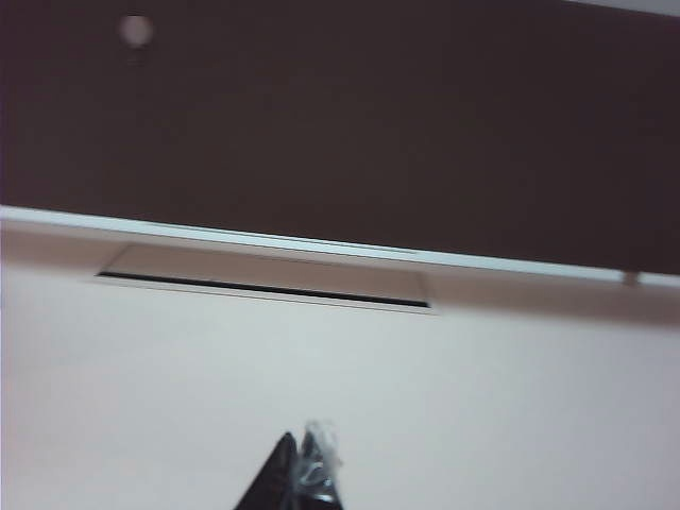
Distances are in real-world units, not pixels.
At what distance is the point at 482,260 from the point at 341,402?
1.203 ft

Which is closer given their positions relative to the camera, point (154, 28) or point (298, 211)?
point (154, 28)

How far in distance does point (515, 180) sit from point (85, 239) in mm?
557

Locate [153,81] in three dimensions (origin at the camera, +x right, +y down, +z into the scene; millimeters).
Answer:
(-227, -203, 572)

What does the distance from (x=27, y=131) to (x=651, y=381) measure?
2.435 feet

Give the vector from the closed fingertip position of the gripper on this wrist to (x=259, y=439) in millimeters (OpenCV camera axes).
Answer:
(-50, 91, 238)

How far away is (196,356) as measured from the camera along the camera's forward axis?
16.34 inches

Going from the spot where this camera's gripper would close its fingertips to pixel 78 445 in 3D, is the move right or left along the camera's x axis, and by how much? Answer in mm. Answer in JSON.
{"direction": "left", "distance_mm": 163}

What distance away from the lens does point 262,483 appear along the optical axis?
0.081m

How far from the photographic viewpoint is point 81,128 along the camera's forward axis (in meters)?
0.591

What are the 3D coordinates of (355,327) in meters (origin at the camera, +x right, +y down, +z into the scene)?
(0.010, 0.076, 0.490)

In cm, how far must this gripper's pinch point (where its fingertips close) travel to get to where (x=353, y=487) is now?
23.6

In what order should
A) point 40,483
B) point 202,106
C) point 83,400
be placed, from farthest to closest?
point 202,106, point 83,400, point 40,483

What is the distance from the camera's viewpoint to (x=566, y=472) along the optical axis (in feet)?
1.108

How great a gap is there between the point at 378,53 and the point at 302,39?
0.294 ft

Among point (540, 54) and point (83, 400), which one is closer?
point (83, 400)

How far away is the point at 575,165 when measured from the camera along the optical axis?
2.042ft

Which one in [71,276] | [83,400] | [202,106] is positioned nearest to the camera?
[83,400]

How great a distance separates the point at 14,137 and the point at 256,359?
1.445 ft

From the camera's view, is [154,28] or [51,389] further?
[154,28]

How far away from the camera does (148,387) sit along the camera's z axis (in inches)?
14.62

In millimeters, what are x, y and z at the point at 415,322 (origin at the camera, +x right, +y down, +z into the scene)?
(75, 74, 514)

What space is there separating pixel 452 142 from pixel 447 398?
1.100 ft

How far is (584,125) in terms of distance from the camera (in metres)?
0.603

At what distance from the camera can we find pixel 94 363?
1.281 feet

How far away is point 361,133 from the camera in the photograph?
0.600 m

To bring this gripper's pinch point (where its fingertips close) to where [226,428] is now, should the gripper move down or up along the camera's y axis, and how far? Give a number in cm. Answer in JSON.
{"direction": "down", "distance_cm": 8.6}
